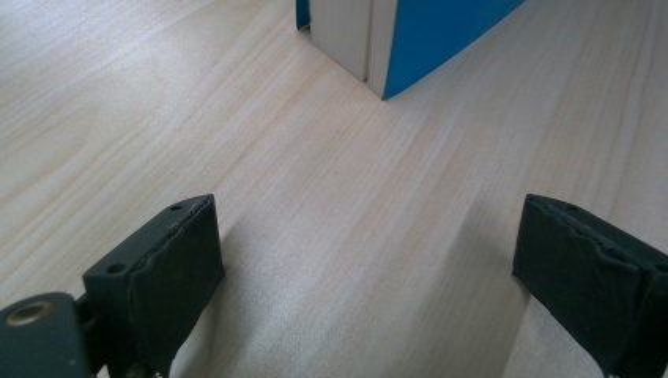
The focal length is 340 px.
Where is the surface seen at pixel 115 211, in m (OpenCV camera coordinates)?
(-0.072, 0.007, 0.113)

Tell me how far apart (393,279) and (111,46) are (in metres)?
0.152

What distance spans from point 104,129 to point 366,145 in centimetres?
9.8

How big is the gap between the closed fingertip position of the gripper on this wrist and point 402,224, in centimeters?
1.3

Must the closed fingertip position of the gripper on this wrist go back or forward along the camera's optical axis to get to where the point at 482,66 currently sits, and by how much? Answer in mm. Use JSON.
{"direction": "forward", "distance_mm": 29}

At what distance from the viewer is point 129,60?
0.143 m

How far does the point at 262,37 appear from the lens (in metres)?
0.150

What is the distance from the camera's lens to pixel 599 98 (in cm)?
13.4

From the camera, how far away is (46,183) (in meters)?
0.117

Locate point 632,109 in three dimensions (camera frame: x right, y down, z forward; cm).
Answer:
(11.6, -3.1, 13.2)

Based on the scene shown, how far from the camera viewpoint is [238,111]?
131 mm

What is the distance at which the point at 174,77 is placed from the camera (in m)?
0.139

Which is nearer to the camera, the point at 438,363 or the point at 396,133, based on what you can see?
the point at 438,363

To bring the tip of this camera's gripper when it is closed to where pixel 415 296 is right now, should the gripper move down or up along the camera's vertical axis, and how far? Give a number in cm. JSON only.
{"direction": "down", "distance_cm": 2.4}

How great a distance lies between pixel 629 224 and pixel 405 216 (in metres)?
0.071

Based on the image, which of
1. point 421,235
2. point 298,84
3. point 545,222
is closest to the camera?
point 545,222

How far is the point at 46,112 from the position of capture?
13.1cm

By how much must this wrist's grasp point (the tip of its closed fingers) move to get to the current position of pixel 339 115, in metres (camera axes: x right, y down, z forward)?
(-0.008, -0.035, 0.016)

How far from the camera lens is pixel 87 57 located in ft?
0.473

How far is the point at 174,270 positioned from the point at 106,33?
13.6 centimetres

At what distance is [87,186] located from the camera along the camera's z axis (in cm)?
11.7

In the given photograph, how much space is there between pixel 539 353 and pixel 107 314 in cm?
10.3

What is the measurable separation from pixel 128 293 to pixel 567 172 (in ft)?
0.438

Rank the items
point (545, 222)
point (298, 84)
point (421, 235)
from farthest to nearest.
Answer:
point (298, 84) → point (421, 235) → point (545, 222)

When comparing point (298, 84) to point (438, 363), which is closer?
point (438, 363)

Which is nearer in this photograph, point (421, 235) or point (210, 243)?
point (210, 243)

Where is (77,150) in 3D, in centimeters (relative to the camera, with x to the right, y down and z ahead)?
(-9.3, -1.4, 12.3)
